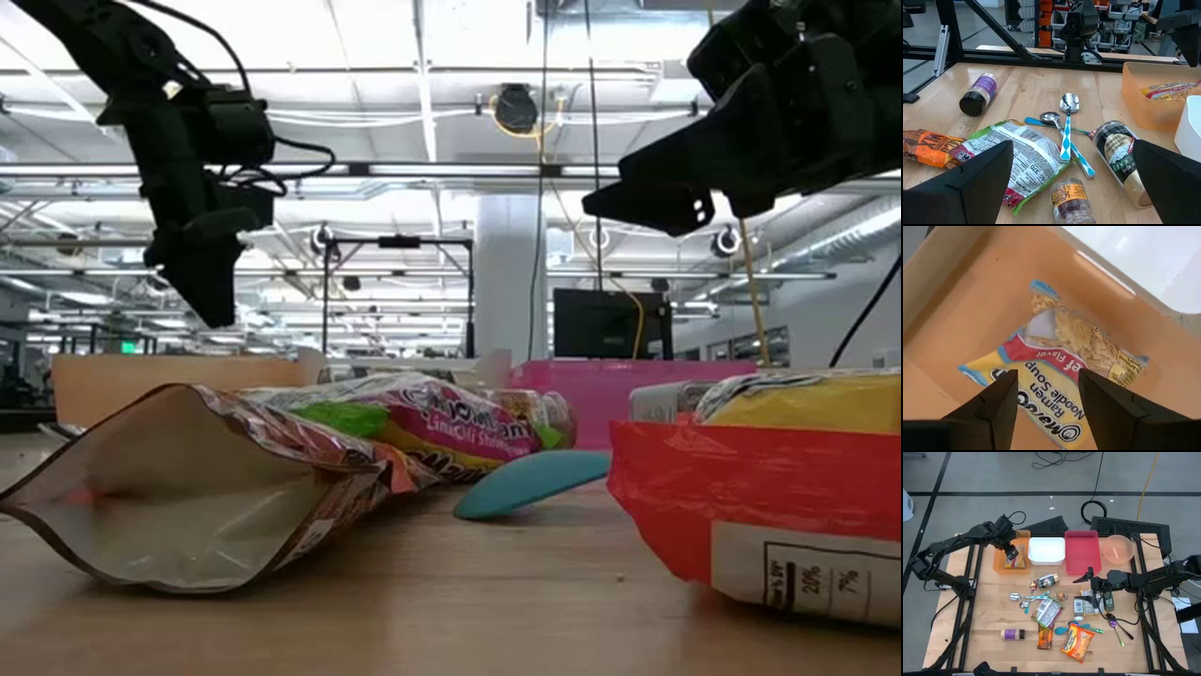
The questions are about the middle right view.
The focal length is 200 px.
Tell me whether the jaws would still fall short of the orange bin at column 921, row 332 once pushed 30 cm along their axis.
nope
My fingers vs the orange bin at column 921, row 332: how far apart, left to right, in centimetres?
left 12.7 cm
